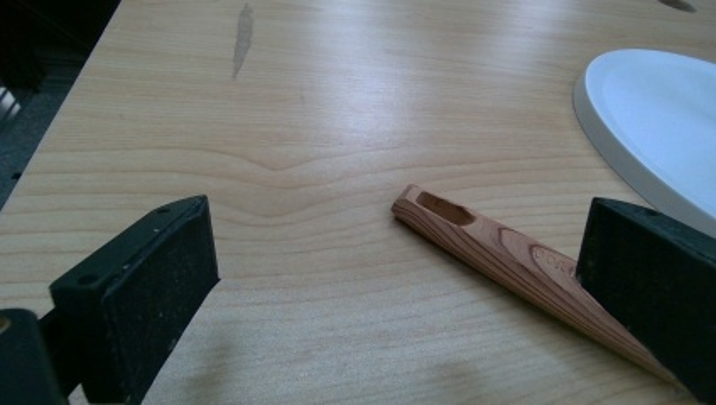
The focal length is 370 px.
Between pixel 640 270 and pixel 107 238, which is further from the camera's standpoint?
pixel 107 238

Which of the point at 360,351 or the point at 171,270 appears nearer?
the point at 171,270

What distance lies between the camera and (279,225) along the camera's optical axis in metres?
0.14

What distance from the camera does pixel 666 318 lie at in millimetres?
68

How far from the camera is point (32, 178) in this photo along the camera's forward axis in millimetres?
136

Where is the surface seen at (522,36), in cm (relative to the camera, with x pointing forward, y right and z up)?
(29.6, 13.4, 13.6)

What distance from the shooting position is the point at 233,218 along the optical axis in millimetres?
139

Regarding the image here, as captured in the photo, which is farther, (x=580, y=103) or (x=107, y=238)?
(x=580, y=103)

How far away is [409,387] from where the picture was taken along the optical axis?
110 mm

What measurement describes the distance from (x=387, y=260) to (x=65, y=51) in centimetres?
158.2

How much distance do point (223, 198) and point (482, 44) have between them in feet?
0.74

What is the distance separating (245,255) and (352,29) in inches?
7.55

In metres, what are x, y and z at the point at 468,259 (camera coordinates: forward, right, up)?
(0.137, 0.041, -0.021)

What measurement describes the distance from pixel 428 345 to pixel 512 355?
0.03 metres

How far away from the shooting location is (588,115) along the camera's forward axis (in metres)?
0.22

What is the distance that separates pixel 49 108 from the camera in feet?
3.47

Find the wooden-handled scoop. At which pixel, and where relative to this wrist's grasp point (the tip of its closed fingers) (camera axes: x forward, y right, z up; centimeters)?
[505, 262], offset (2.0, 4.3, -1.9)

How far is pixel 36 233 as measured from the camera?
0.401 ft
